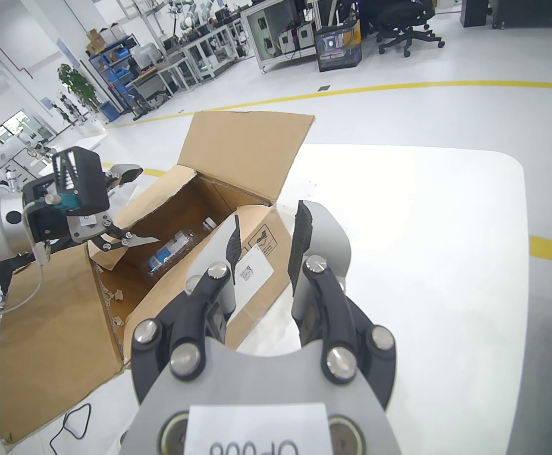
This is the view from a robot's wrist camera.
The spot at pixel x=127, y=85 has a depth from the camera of 4.42 m.
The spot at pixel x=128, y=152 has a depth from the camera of 3.25 m.
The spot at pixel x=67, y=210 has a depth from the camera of 0.19 m.
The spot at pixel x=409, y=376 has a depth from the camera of 0.23 m.
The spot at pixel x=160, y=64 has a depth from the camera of 4.17 m.
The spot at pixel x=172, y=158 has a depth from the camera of 2.45 m.
